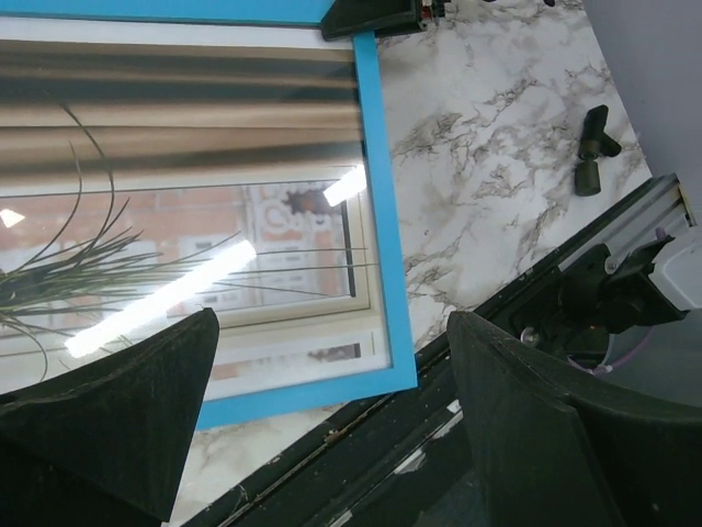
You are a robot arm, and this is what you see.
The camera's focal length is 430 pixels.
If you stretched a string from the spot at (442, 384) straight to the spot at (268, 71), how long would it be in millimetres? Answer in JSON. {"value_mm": 364}
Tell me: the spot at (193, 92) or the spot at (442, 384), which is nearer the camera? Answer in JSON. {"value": "spot at (193, 92)"}
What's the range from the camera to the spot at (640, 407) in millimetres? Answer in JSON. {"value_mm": 66}
